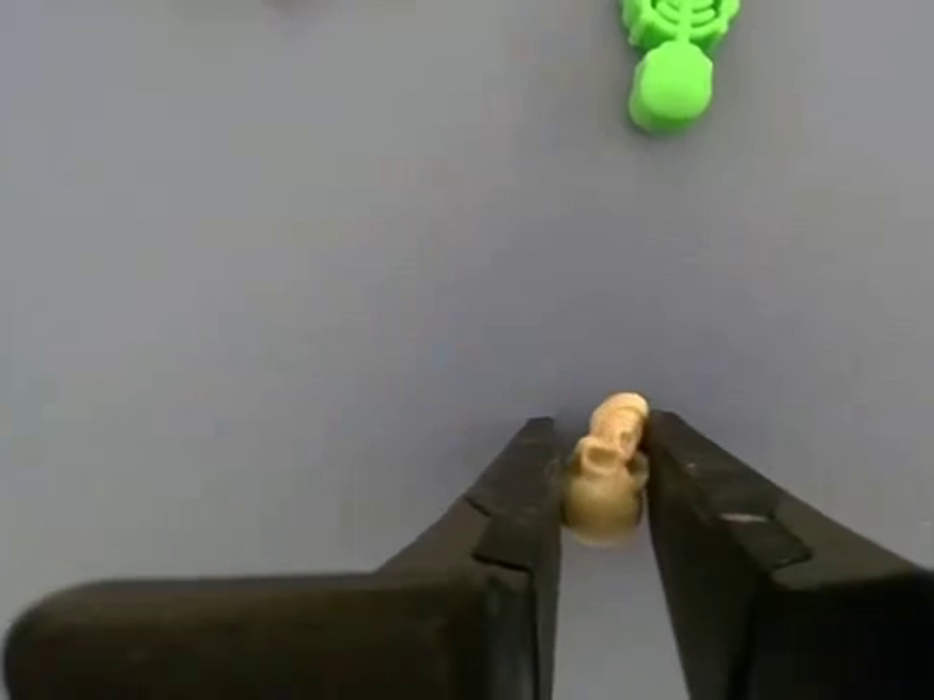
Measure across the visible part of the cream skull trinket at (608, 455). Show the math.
Physical size ≈ 2.4 cm
Edges: (599, 543), (616, 394)
Apparent size = √((616 − 599)² + (543 − 394)²) = 150 px
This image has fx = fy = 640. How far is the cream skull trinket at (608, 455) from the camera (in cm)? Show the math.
Distance from the camera = focal length × physical size ÷ apparent size = 640 × 2.4 ÷ 150 = 10.2 cm
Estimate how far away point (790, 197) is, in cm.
10.5
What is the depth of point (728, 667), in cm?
6.9
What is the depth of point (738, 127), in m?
0.103
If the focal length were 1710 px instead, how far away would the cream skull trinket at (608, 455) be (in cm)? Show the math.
Distance from the camera = focal length × physical size ÷ apparent size = 1710 × 2.4 ÷ 150 = 27.4 cm
